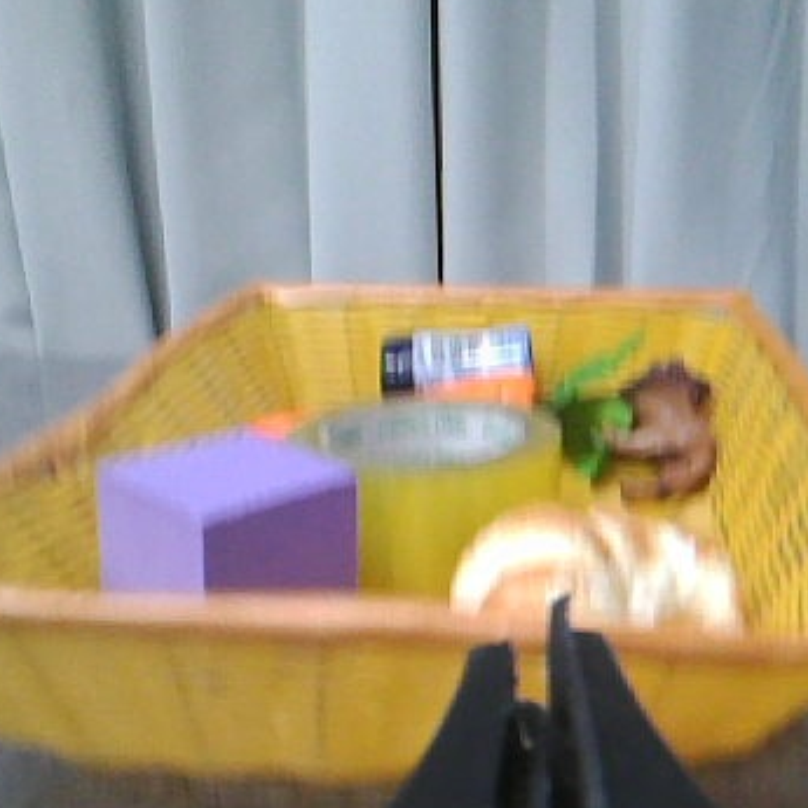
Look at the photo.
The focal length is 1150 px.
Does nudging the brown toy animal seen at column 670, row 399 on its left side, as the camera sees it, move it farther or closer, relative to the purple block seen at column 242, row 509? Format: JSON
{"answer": "farther"}

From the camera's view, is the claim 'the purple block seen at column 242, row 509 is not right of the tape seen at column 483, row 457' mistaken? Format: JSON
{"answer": "no"}

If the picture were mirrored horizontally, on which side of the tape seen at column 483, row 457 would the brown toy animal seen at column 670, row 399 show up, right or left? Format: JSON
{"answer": "left"}

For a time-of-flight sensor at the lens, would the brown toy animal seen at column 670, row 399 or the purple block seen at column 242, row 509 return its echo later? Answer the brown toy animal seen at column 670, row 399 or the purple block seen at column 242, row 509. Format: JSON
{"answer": "the brown toy animal"}

